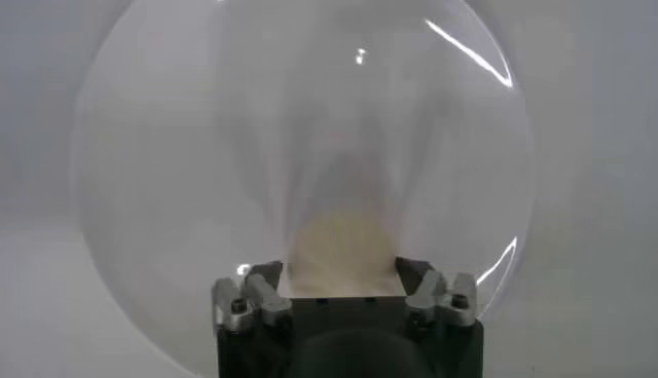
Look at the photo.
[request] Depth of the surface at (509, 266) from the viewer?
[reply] About 26.3cm.
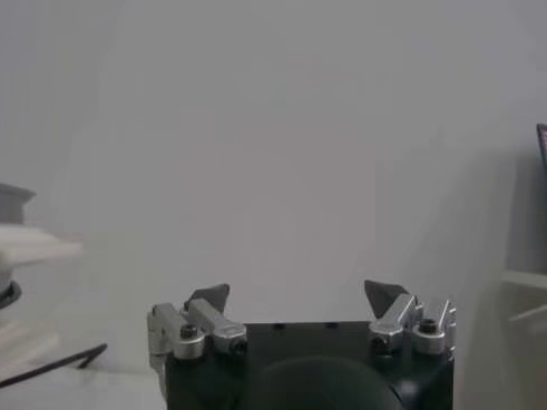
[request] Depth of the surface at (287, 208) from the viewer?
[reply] About 55.9cm.
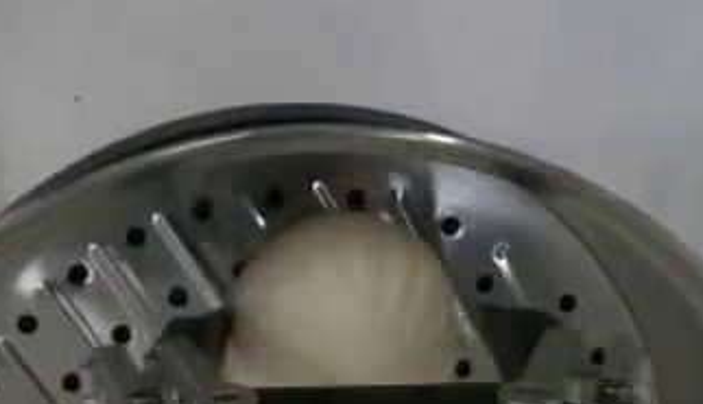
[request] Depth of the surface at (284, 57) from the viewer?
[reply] About 37.6cm.
